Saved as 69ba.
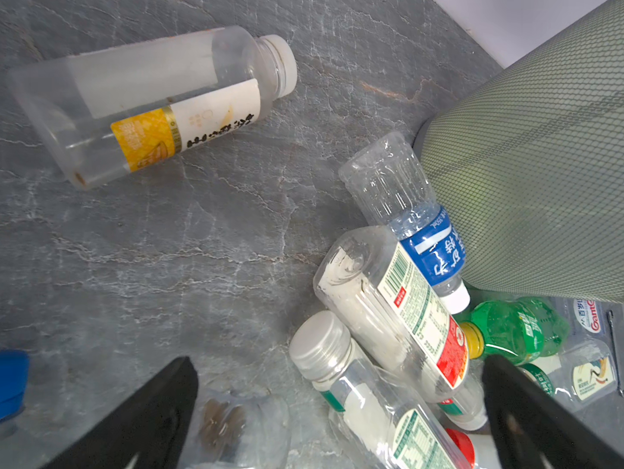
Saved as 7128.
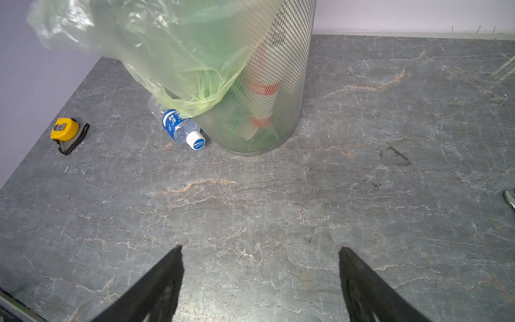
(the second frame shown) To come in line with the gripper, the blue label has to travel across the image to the right.
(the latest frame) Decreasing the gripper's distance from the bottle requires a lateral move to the left.
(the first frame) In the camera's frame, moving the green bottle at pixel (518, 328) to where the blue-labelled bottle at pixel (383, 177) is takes 0.14 m left, 0.13 m up and 0.06 m back.
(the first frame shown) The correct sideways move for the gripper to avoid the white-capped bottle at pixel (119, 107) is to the right.
